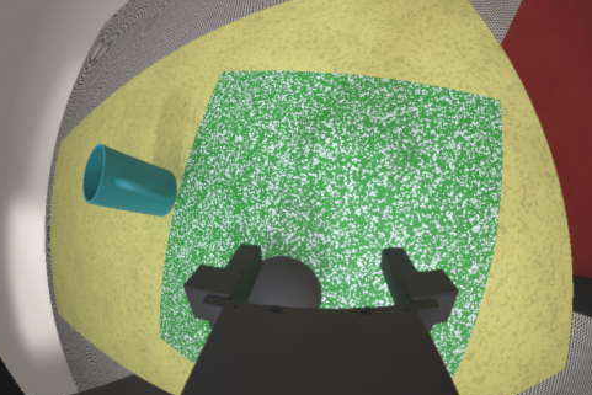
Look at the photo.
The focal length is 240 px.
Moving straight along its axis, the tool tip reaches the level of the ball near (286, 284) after 1.1 centimeters.
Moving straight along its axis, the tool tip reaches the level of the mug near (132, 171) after 7.1 centimeters.
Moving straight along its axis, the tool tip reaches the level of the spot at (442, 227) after 5.5 centimeters.
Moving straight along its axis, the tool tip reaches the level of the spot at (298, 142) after 12.0 centimeters.
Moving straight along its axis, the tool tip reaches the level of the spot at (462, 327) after 0.7 centimeters.
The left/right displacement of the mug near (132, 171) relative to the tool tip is 20.6 centimeters left.
